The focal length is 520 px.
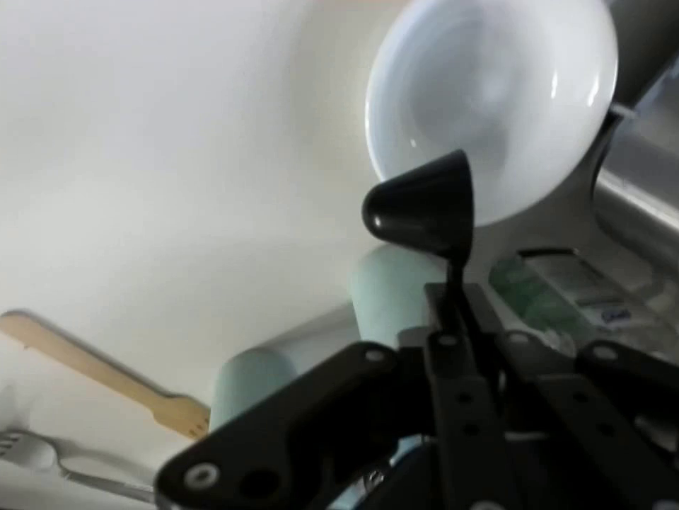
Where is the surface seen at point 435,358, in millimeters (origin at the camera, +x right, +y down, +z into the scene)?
(22, 24, 119)

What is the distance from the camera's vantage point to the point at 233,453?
0.295 feet

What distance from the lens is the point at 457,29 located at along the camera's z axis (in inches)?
10.37

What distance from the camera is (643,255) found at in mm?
263

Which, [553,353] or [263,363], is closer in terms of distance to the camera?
[553,353]

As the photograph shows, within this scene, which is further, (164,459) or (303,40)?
(164,459)

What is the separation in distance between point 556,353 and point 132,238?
23.3 centimetres

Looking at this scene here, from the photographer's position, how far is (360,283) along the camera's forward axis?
325 millimetres

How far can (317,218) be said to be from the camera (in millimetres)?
308

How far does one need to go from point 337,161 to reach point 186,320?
13.5cm

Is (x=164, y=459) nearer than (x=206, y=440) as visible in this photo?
No

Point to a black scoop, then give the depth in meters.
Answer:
[425,206], 0.154 meters

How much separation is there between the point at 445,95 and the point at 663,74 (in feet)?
0.384

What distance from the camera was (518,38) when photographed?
0.272 m

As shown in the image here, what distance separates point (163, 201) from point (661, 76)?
274 mm

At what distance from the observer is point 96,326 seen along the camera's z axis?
12.14 inches

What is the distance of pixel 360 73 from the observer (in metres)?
0.268

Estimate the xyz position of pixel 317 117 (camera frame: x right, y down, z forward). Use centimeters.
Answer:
(-1.1, -7.3, 27.5)
